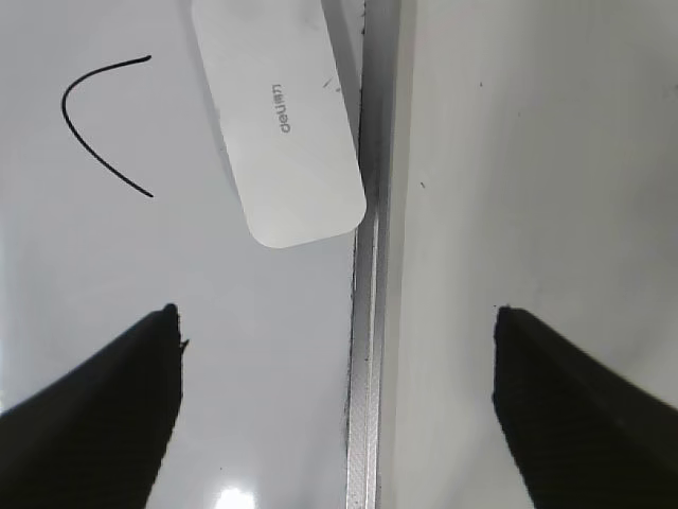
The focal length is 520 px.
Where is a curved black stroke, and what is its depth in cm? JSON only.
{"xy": [144, 58], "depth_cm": 29.0}
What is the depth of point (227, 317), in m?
0.311
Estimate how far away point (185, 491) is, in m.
0.325
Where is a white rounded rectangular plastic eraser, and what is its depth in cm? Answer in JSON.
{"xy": [265, 48], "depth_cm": 25.7}
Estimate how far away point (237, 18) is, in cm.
25.6
